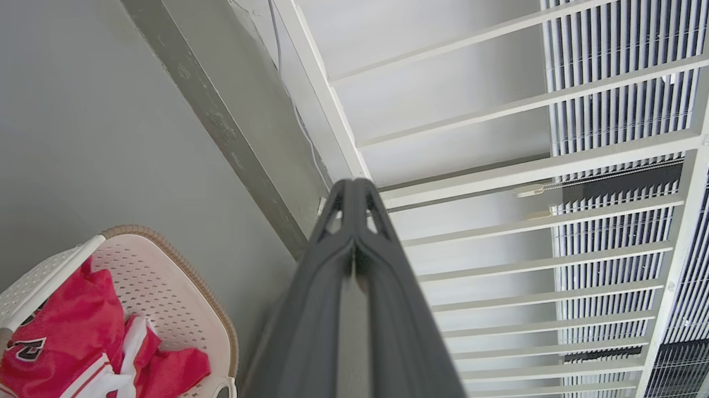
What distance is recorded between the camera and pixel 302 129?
103.2 centimetres

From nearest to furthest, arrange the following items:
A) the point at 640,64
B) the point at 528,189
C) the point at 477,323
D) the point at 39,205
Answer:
the point at 39,205
the point at 640,64
the point at 528,189
the point at 477,323

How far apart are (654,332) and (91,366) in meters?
1.57

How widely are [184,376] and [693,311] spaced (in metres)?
1.65

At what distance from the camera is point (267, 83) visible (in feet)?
2.91

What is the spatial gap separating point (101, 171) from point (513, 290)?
131.6 centimetres

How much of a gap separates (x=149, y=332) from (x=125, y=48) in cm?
47.5

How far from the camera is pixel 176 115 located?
652 mm

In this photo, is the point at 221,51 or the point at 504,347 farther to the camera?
the point at 504,347

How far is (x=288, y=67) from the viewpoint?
95.1 centimetres

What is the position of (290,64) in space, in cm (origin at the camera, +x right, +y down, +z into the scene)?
(-18.2, -38.3, 94.3)

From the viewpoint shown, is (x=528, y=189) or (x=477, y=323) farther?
(x=477, y=323)

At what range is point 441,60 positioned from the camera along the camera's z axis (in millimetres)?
935

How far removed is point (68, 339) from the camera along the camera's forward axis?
13.33 inches

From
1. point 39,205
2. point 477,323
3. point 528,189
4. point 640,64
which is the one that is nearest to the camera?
point 39,205

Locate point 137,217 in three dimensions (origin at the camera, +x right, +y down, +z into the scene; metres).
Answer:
(-0.348, 0.030, 0.539)

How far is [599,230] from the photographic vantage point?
41.27 inches

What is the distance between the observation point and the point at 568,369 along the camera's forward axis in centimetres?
139.6

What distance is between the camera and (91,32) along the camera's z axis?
0.50m

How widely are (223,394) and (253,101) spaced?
0.60 meters

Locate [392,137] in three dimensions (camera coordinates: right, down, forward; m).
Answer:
(0.097, -0.158, 0.881)

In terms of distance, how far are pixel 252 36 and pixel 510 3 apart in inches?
26.13

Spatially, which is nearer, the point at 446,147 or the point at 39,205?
the point at 39,205
